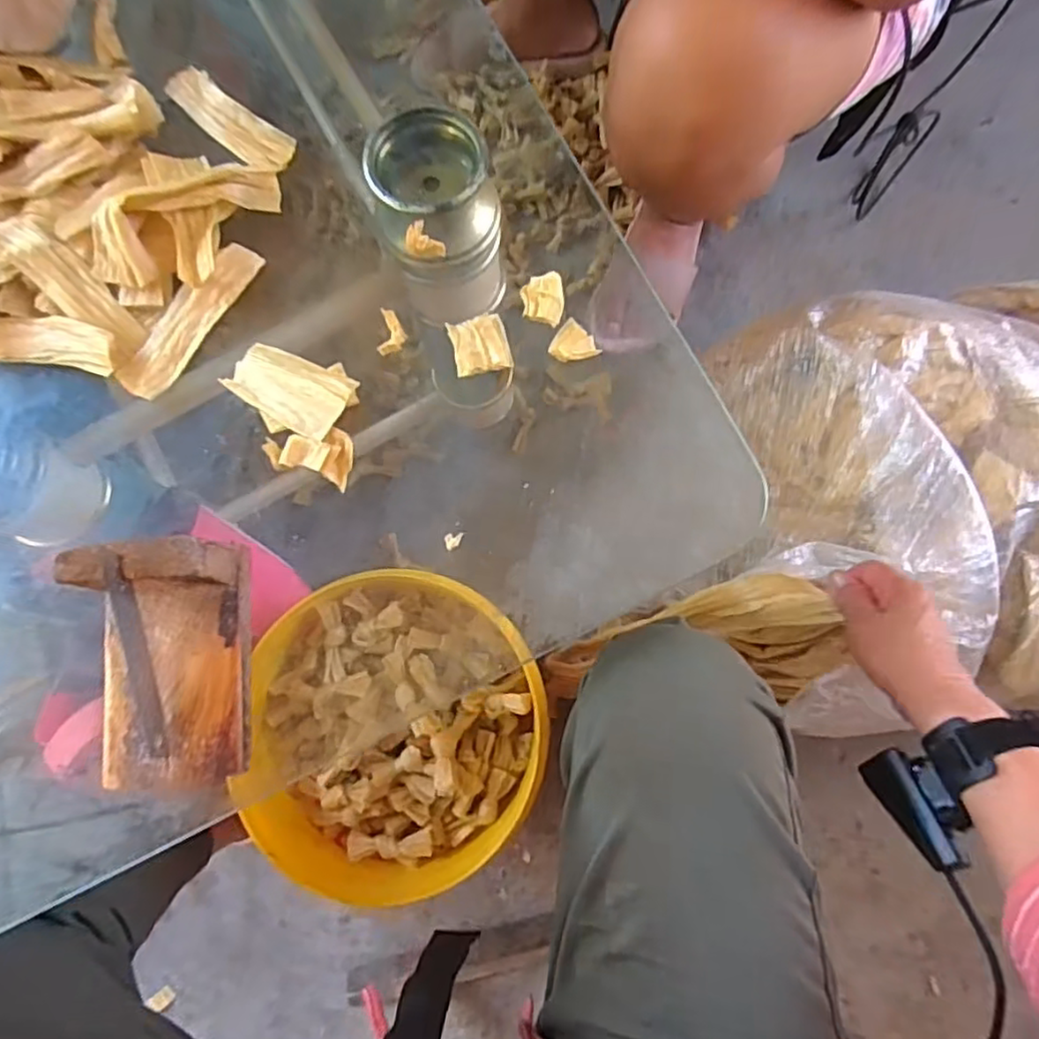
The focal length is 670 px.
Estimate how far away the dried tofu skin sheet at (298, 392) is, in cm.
34.8
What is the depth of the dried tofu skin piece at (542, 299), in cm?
35.7
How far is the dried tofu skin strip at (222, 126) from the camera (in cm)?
39.0
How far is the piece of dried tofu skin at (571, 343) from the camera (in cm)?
35.3
